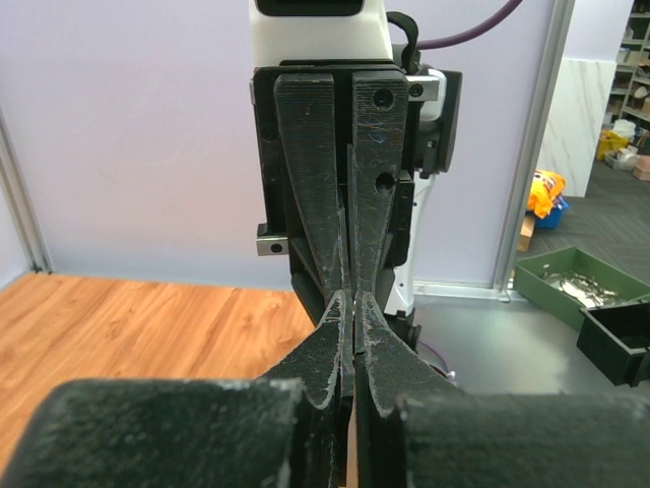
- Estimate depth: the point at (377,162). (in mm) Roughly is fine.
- 172 mm
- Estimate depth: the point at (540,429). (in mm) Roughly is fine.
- 31 mm
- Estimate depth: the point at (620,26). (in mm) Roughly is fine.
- 3182 mm
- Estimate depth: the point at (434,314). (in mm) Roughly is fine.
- 850 mm
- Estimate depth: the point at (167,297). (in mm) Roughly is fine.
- 895 mm
